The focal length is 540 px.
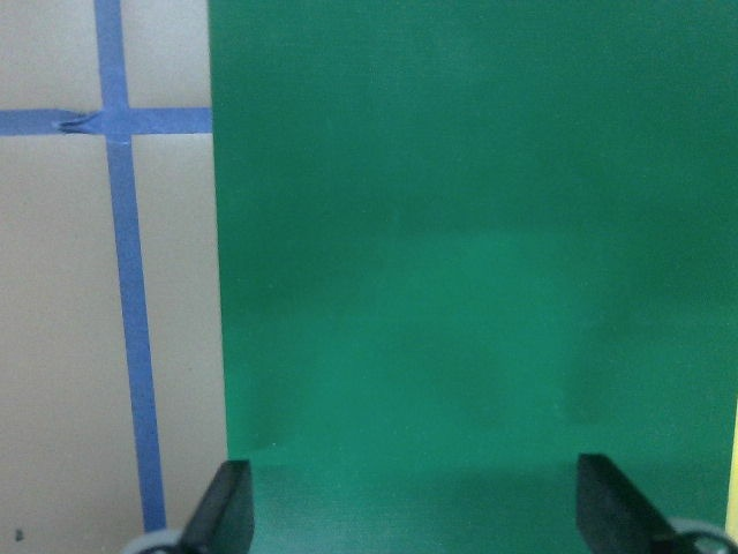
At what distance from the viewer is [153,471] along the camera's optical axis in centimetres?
23.3

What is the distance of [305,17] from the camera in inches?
5.48

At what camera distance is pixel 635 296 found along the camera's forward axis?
149mm

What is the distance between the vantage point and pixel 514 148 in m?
0.144

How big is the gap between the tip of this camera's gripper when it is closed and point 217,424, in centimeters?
10.5

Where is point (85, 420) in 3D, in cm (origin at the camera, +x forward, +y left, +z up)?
(23.0, 12.3, -6.2)

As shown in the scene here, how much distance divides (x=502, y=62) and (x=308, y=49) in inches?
2.00

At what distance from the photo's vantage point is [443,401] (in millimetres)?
154

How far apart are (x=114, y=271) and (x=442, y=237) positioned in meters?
0.145

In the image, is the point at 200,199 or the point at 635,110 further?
the point at 200,199

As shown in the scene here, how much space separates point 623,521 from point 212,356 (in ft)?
0.538

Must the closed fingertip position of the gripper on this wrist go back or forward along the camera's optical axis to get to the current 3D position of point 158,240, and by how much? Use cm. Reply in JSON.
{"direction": "forward", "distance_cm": 5.8}

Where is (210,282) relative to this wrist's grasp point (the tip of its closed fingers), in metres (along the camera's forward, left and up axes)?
(0.061, 0.078, 0.056)

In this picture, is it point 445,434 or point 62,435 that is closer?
point 445,434

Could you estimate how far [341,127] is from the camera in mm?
143

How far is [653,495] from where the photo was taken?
157 millimetres

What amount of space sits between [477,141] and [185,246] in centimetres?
13.1

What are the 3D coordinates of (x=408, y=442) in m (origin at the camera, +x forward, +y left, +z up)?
(0.156, -0.011, -0.048)

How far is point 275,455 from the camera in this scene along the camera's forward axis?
6.12 inches

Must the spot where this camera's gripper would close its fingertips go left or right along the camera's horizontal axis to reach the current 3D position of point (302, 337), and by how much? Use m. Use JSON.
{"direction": "left", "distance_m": 0.031}

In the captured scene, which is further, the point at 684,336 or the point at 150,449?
the point at 150,449

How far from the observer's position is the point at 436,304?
0.150 m

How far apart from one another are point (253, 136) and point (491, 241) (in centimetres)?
7.0

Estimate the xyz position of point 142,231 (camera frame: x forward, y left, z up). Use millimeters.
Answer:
(218, 93, 19)

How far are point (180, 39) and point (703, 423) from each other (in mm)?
223
